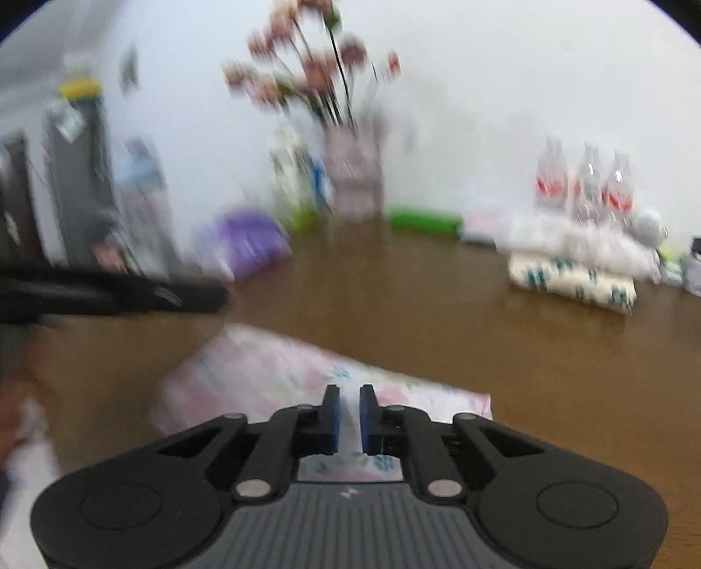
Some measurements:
Input: How far off is the brown wooden table at 438,307 from whoever took this picture? Roughly is fine.
Output: Looks like 36 centimeters.
Input: Straight-line distance, point 537,172 to the brown wooden table at 438,307? Roughly is fine.
Output: About 42 centimeters, straight-line.
Input: How far back from the lens is point 537,172? Roughly is fine.
Output: I'd say 52 centimeters.
